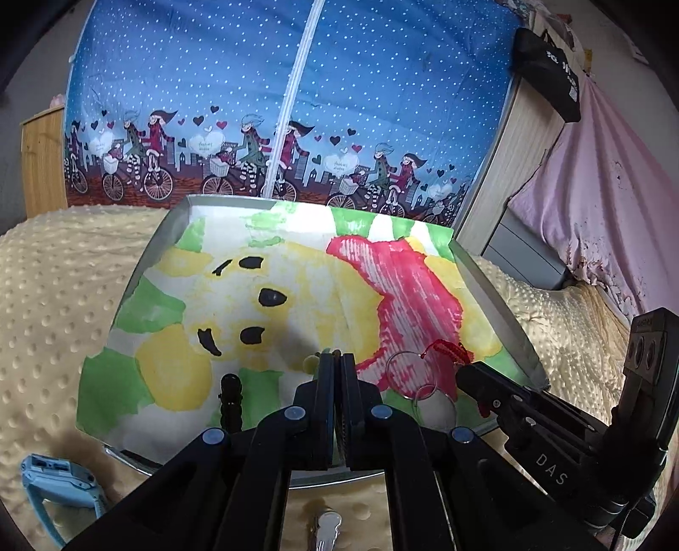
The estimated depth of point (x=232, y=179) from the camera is 24.7 inches.
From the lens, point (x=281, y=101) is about 20.7 inches away.
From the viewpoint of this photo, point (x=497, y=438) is 6.4 inches away.
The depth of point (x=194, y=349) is 6.1 inches.
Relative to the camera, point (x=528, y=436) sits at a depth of 3.3 inches.
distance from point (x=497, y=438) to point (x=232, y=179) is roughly 30.1 inches
